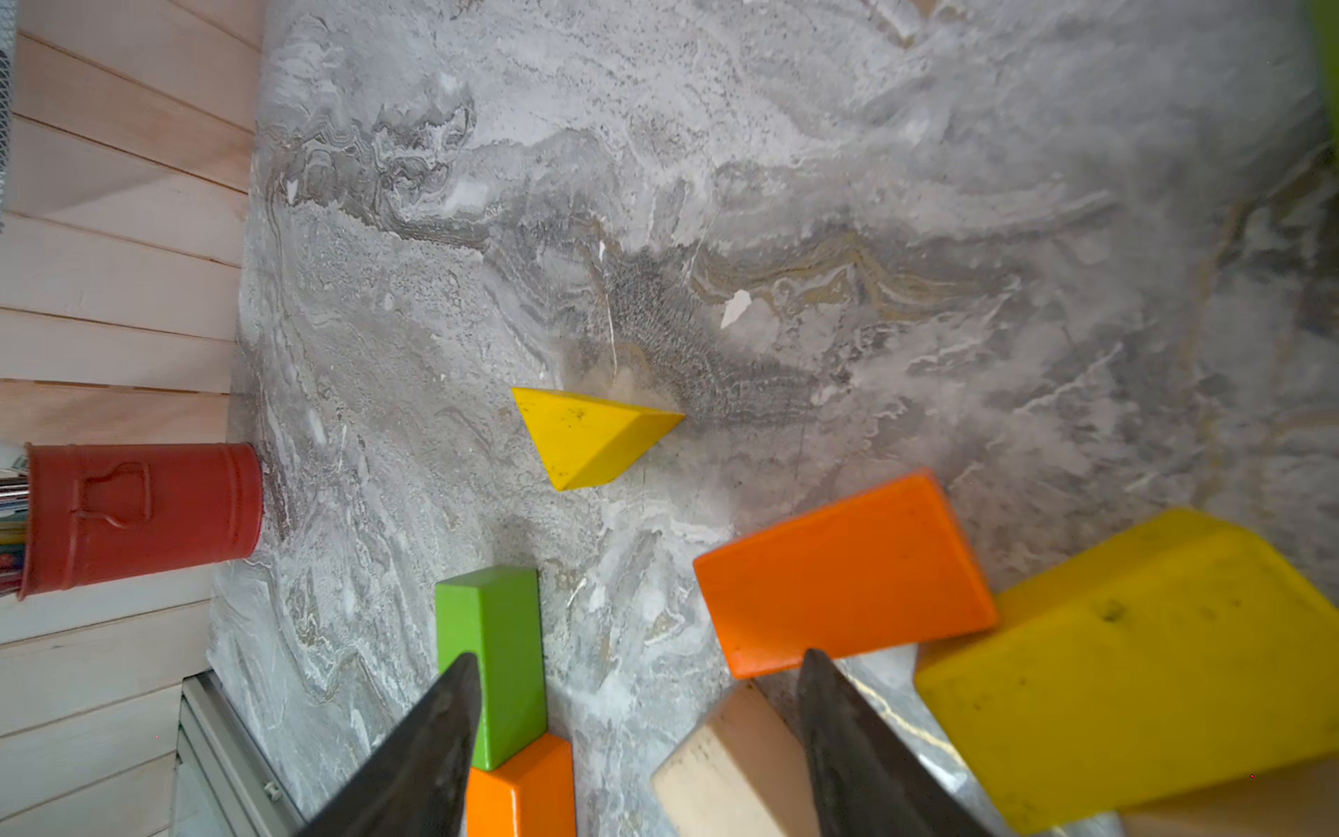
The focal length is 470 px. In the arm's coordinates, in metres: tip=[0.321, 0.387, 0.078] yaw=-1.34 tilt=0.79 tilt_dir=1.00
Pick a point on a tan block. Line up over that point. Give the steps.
Tan block: at (724, 768)
Where the gripper would land: (715, 631)
Offset right in the image ≈ 0.002 m
Offset up in the image ≈ -0.032 m
Image right, in the arm's axes = (cos(yaw), sin(yaw)) = (cos(-1.34), sin(-1.34)) = (0.229, -0.973)
Image up, in the arm's axes = (-sin(yaw), cos(yaw)) = (0.973, 0.229)
Move = offset right × image right + offset up × image up = 0.002 × (0.229, -0.973) + (-0.032) × (0.973, 0.229) = (-0.031, -0.009) m
Goal = tip + move = (0.321, 0.387) + (-0.031, -0.009) = (0.290, 0.378) m
Distance to move = √((-0.031)² + (-0.009)²) = 0.032 m
Lined up to begin with (within 0.02 m)? 0.032 ≥ 0.02, so no
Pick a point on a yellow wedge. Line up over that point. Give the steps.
Yellow wedge: at (591, 435)
Where the gripper would land: (715, 631)
Offset right in the image ≈ -0.041 m
Offset up in the image ≈ 0.048 m
Image right, in the arm's axes = (cos(yaw), sin(yaw)) = (cos(-1.34), sin(-1.34)) = (0.229, -0.973)
Image up, in the arm's axes = (-sin(yaw), cos(yaw)) = (0.973, 0.229)
Move = offset right × image right + offset up × image up = -0.041 × (0.229, -0.973) + 0.048 × (0.973, 0.229) = (0.037, 0.051) m
Goal = tip + move = (0.321, 0.387) + (0.037, 0.051) = (0.358, 0.438) m
Distance to move = √(0.037² + 0.051²) = 0.063 m
Lined up to begin with (within 0.02 m)? 0.063 ≥ 0.02, so no
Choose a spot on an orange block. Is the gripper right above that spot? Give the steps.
Orange block: at (845, 572)
Where the gripper would land: (715, 631)
Offset right in the image ≈ 0.031 m
Offset up in the image ≈ 0.018 m
Image right, in the arm's axes = (cos(yaw), sin(yaw)) = (cos(-1.34), sin(-1.34)) = (0.229, -0.973)
Image up, in the arm's axes = (-sin(yaw), cos(yaw)) = (0.973, 0.229)
Move = offset right × image right + offset up × image up = 0.031 × (0.229, -0.973) + 0.018 × (0.973, 0.229) = (0.025, -0.026) m
Goal = tip + move = (0.321, 0.387) + (0.025, -0.026) = (0.346, 0.361) m
Distance to move = √(0.025² + (-0.026)²) = 0.036 m
Lined up (within 0.02 m)? 0.036 ≥ 0.02, so no
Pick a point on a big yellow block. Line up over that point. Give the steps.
Big yellow block: at (1131, 666)
Where the gripper would land: (715, 631)
Offset right in the image ≈ 0.076 m
Offset up in the image ≈ 0.010 m (measured in the arm's xy plane; from this camera angle, the point appears below the landing spot)
Image right, in the arm's axes = (cos(yaw), sin(yaw)) = (cos(-1.34), sin(-1.34)) = (0.229, -0.973)
Image up, in the arm's axes = (-sin(yaw), cos(yaw)) = (0.973, 0.229)
Move = offset right × image right + offset up × image up = 0.076 × (0.229, -0.973) + 0.010 × (0.973, 0.229) = (0.027, -0.072) m
Goal = tip + move = (0.321, 0.387) + (0.027, -0.072) = (0.348, 0.315) m
Distance to move = √(0.027² + (-0.072)²) = 0.077 m
Lined up to begin with (within 0.02 m)? 0.077 ≥ 0.02, so no
